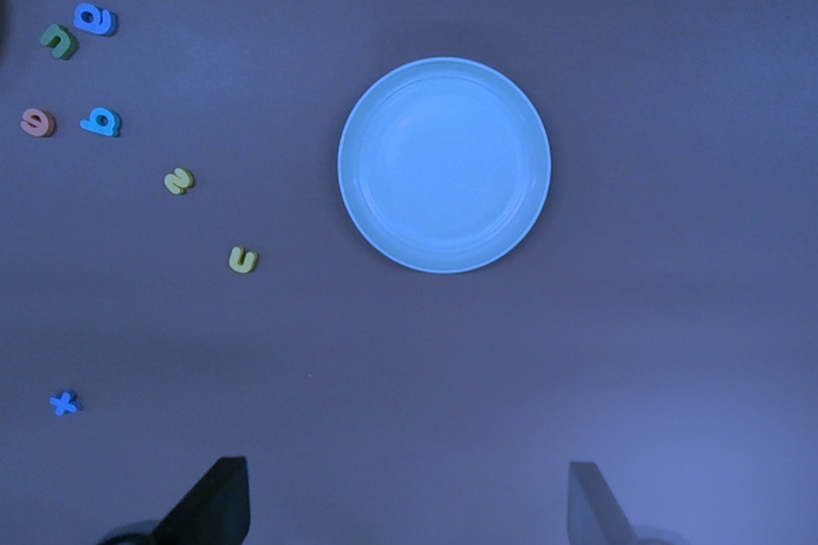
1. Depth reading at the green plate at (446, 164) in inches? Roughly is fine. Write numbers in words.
Twenty-one inches.
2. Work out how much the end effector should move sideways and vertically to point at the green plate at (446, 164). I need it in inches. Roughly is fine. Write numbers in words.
Zero inches to the right / five inches up.
